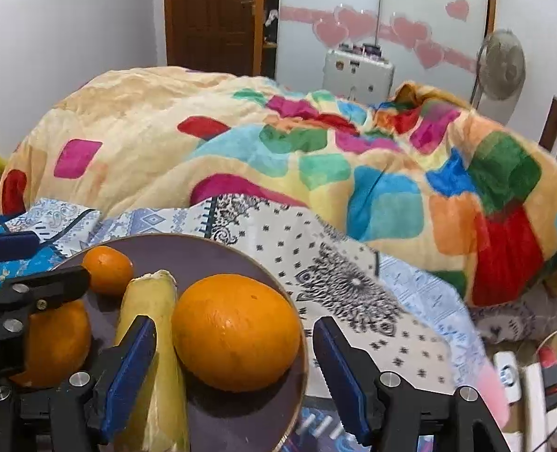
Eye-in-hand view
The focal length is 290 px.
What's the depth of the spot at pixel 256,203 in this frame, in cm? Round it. 31 centimetres
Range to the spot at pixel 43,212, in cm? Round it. 31 centimetres
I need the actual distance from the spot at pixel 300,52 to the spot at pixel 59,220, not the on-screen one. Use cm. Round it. 176 centimetres
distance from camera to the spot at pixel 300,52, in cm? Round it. 160 centimetres
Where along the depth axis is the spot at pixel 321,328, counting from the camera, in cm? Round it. 11 centimetres
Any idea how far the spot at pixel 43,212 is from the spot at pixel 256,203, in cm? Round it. 30 centimetres
